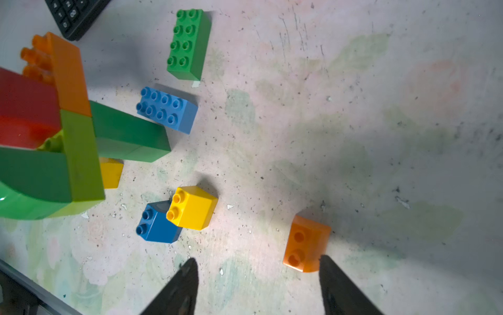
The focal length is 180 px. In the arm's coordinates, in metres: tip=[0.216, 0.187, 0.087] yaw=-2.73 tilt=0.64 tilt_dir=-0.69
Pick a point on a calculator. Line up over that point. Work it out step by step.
Calculator: pixel (74, 16)
Where the gripper would land: (281, 229)
Offset right in the image ≈ -0.304 m
Offset up in the image ≈ 0.268 m
Image right, in the arm's axes = (cos(yaw), sin(yaw)) = (cos(-2.73), sin(-2.73)) = (-0.916, -0.400)
Image up, in the arm's axes = (-sin(yaw), cos(yaw)) = (0.400, -0.916)
Move = offset right * image right + offset up * image up = -0.304 * (-0.916, -0.400) + 0.268 * (0.400, -0.916) = (0.386, -0.124) m
Target = tip + move = (0.216, 0.187) + (0.386, -0.124) = (0.602, 0.063) m
Length of the move = sqrt(0.386^2 + (-0.124)^2) = 0.405 m
Lined up before moving (within 0.02 m)? 0.405 >= 0.02, so no
